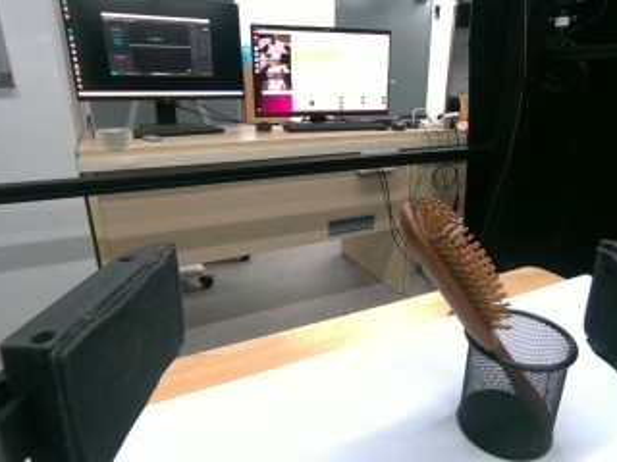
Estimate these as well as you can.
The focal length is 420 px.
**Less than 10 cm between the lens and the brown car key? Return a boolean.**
no brown car key in view

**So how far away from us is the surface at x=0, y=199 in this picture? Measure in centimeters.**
93.5 cm

